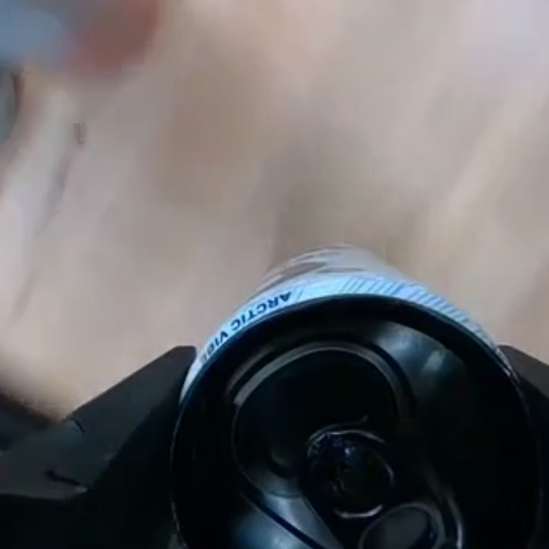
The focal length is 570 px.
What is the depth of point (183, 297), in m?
0.236
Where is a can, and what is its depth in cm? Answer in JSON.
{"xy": [355, 457], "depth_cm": 7.8}
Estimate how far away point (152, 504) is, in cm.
8.1
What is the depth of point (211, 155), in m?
0.226
